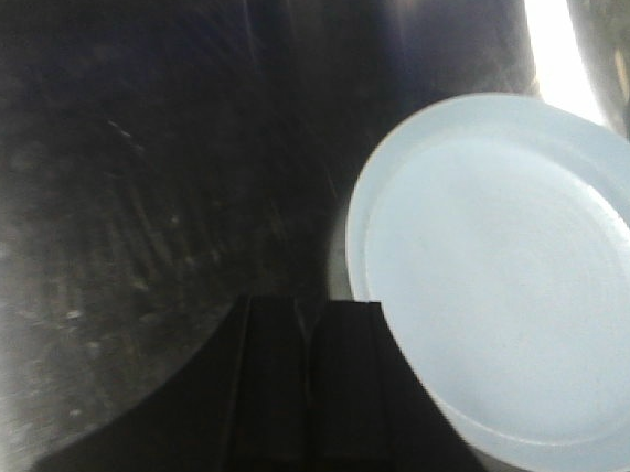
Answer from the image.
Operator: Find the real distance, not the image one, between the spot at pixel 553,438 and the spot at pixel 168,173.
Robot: 0.22 m.
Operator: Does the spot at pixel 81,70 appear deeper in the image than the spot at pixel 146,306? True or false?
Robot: True.
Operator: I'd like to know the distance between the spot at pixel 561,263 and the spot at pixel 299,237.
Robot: 0.14 m.
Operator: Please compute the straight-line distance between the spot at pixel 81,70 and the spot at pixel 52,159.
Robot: 0.06 m.
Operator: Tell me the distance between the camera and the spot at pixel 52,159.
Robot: 0.27 m.
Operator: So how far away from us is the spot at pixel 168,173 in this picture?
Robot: 0.27 m.
